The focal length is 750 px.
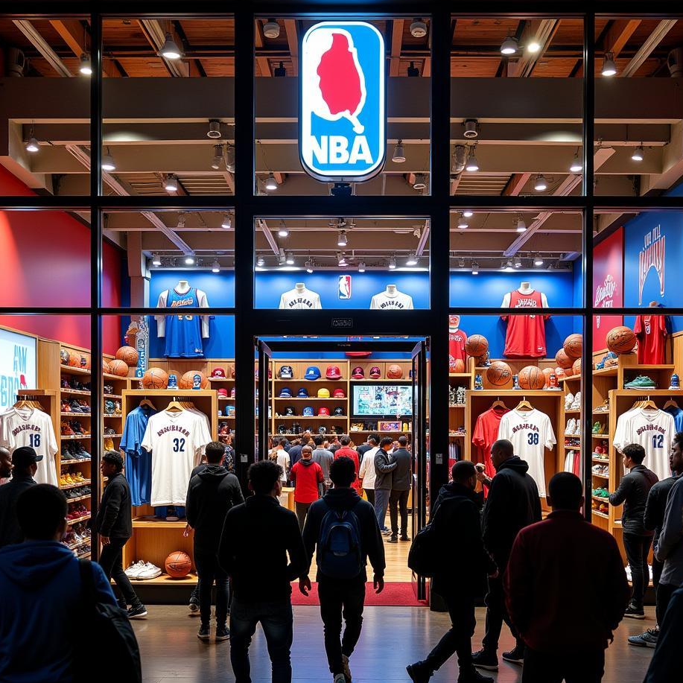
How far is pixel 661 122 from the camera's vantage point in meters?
7.97

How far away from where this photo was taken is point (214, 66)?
26.8 ft

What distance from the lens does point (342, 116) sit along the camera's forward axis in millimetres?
6857

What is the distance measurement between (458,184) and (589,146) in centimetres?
272

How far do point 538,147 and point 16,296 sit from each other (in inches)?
251

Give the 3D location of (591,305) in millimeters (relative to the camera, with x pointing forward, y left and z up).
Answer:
(6736, -2232, 320)

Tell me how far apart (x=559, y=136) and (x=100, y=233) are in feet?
15.1

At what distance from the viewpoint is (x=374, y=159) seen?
6.79m

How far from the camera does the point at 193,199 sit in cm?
681

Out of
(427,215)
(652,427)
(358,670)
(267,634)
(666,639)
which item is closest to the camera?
(666,639)

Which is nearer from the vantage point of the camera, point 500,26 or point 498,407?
point 500,26

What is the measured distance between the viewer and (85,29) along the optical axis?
731 centimetres

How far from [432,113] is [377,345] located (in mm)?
2254

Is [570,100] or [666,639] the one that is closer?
[666,639]

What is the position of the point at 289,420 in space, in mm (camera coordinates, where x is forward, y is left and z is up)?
(15074, 1042, -1579)

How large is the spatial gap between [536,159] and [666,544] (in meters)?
5.21

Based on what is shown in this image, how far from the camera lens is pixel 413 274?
7731 mm

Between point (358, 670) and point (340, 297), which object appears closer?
point (358, 670)

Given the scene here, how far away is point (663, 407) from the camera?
8.37 metres

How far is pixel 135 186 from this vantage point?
789cm

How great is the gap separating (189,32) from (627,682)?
22.8 feet

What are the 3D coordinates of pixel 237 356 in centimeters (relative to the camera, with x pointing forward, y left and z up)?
(690, 95, -14)

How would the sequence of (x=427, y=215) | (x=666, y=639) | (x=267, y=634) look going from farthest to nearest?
(x=427, y=215) → (x=267, y=634) → (x=666, y=639)
